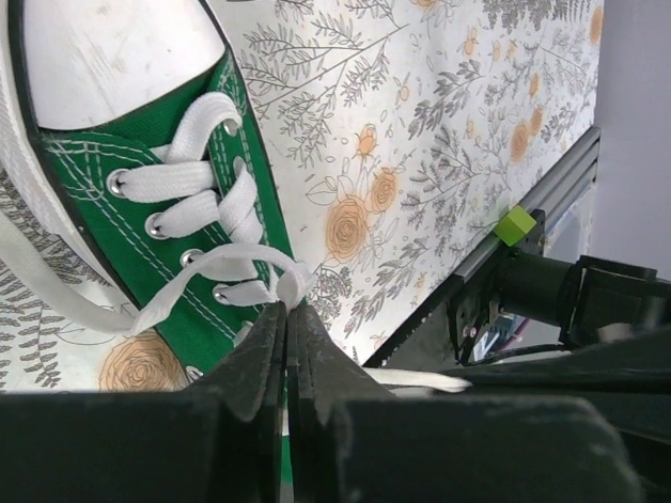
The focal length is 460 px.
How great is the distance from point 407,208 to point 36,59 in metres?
0.258

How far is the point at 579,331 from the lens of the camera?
407 millimetres

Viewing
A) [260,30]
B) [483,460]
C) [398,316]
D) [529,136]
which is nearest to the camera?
[483,460]

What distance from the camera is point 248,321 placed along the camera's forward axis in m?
0.174

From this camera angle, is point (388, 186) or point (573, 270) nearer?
point (388, 186)

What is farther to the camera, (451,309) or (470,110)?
(451,309)

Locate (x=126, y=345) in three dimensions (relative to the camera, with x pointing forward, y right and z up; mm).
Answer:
(193, -91, -41)

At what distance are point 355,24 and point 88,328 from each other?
0.688 feet

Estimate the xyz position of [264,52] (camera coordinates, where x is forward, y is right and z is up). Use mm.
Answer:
(217, -34, 94)

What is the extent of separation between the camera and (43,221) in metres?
0.146

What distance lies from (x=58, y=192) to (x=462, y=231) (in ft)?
1.113

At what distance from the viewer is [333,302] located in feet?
0.973

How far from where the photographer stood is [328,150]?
263 millimetres

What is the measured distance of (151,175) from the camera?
13.3 cm

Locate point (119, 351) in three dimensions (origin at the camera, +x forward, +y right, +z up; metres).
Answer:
(0.191, -0.094, -0.044)

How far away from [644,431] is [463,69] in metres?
0.287

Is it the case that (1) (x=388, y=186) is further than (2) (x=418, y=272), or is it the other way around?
(2) (x=418, y=272)

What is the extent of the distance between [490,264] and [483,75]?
174 millimetres

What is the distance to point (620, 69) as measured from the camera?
606mm

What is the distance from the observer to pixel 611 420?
5.79 inches

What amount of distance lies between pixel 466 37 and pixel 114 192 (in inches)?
11.99

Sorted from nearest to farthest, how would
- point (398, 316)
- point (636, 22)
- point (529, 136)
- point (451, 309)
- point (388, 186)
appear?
point (388, 186), point (398, 316), point (451, 309), point (529, 136), point (636, 22)

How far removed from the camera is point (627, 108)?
62.6 cm
